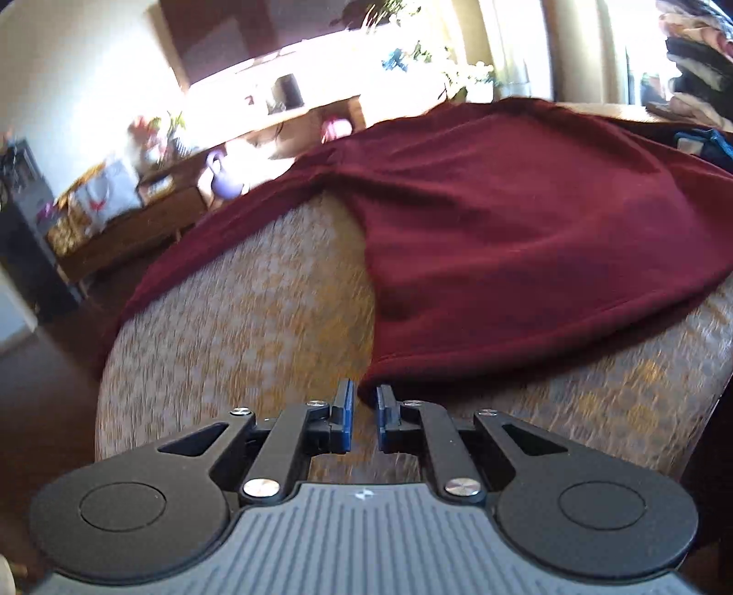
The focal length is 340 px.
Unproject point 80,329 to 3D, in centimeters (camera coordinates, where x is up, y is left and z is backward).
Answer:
(-14.3, 164.0, -149.3)

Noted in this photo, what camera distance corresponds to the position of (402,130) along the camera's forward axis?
542 mm

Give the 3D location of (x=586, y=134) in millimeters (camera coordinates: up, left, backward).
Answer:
(253, -332, -383)

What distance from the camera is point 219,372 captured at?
0.782 feet

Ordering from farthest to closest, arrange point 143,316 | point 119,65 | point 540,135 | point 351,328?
point 119,65 → point 540,135 → point 143,316 → point 351,328

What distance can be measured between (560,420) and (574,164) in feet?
1.107

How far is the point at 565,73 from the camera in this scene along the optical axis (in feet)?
4.580

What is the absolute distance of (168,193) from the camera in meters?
1.532

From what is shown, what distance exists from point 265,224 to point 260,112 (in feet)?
5.332

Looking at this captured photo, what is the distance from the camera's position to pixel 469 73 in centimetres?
144.4

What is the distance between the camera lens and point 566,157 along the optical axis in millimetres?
353

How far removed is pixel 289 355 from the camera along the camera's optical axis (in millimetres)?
233

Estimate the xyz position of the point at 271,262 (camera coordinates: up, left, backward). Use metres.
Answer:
(0.044, 0.094, -0.344)

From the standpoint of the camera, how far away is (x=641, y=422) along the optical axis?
0.125m

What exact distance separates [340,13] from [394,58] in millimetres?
420

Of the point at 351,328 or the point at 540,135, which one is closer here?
the point at 351,328

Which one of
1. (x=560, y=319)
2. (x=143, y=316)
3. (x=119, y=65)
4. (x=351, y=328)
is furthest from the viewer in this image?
(x=119, y=65)

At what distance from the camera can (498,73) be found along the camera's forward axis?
1507 mm

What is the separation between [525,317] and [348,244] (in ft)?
0.632

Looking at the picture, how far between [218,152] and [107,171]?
62.8 centimetres

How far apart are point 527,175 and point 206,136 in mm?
1872

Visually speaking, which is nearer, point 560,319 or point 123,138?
point 560,319

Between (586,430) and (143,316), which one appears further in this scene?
(143,316)
